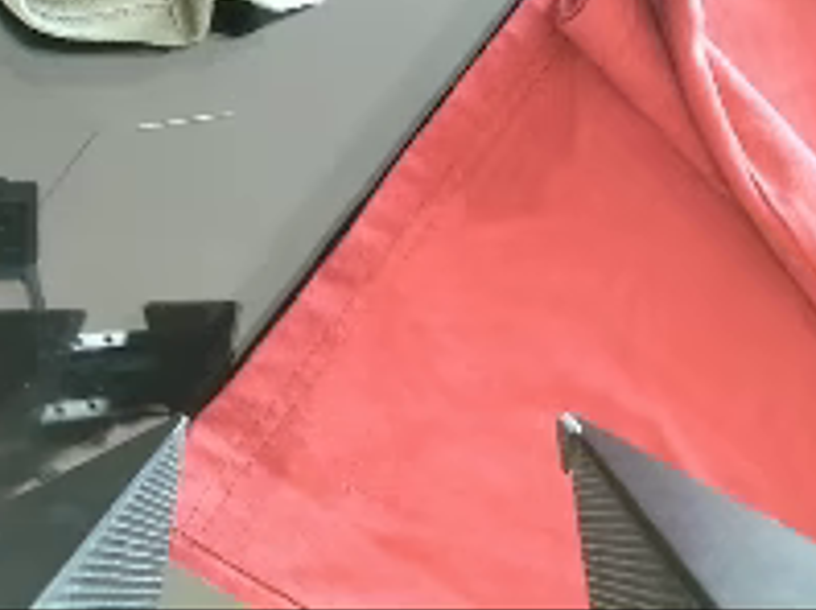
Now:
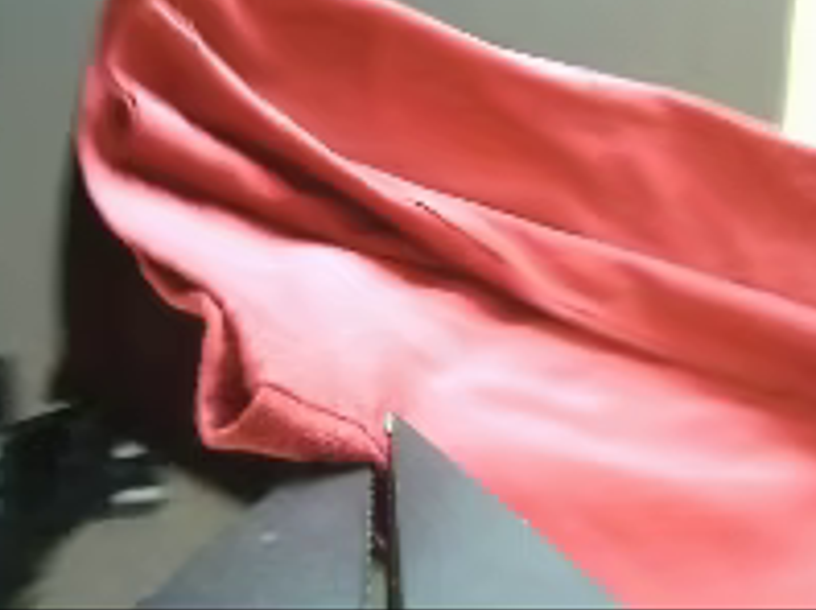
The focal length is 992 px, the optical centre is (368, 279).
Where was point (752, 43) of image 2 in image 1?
out of view
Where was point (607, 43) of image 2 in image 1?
out of view
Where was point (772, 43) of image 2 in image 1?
out of view
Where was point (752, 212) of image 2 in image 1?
out of view
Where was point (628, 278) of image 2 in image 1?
out of view
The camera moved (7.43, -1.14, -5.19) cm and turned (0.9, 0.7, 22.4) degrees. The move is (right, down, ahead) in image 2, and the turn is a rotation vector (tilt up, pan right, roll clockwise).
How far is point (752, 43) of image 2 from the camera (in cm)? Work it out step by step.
Match in image 1: out of view, so can't triangulate
Estimated depth ≈ 45.1 cm
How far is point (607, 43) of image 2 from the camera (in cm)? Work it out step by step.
Match in image 1: out of view, so can't triangulate
Estimated depth ≈ 42.4 cm
